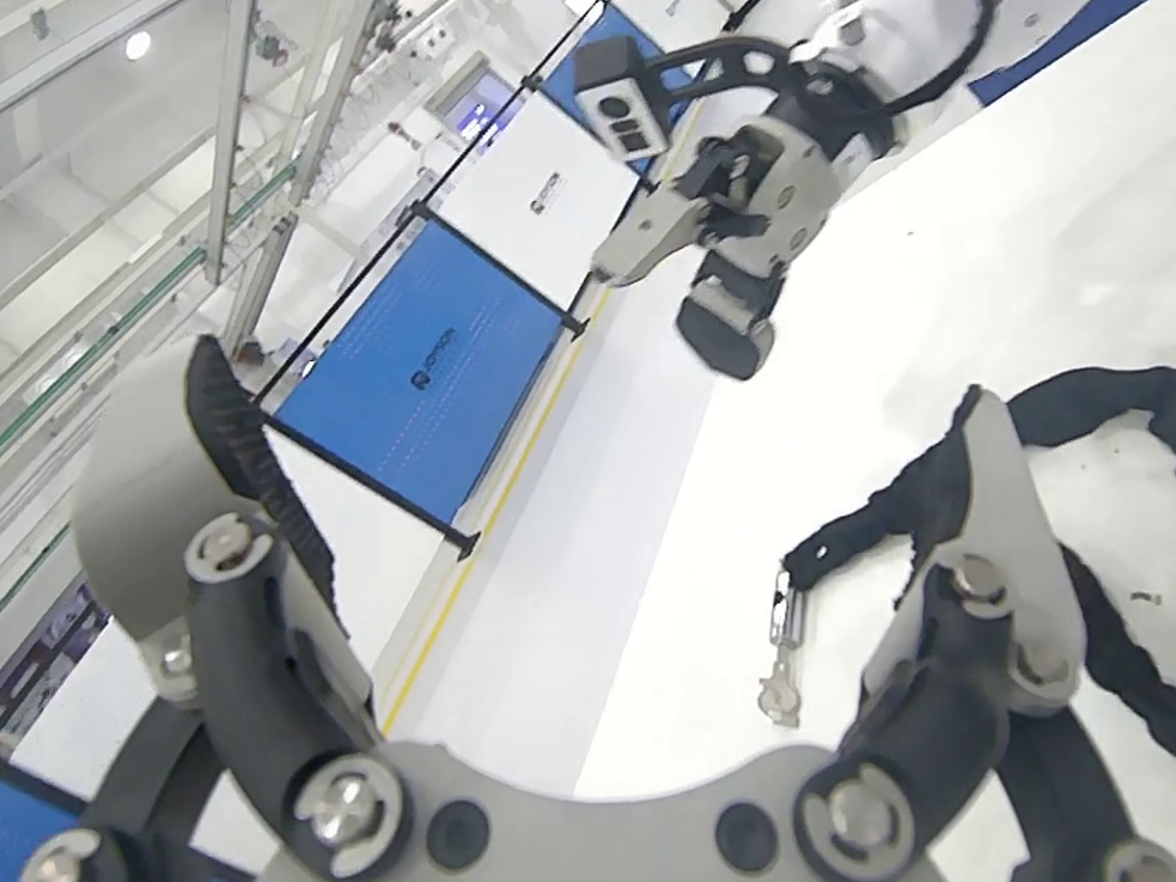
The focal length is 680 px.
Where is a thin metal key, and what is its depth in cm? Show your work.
Position in the image: (780, 698)
Edge pixels: (778, 723), (786, 573)
Apparent span = sqrt((786 - 778)^2 + (723 - 573)^2) = 150 px
True span ≈ 9.6 cm
Depth = focal length * true span / apparent span = 680 * 9.6 / 150 = 43.5 cm
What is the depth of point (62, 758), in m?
2.191
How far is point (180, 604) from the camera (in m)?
0.082
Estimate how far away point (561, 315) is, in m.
4.016
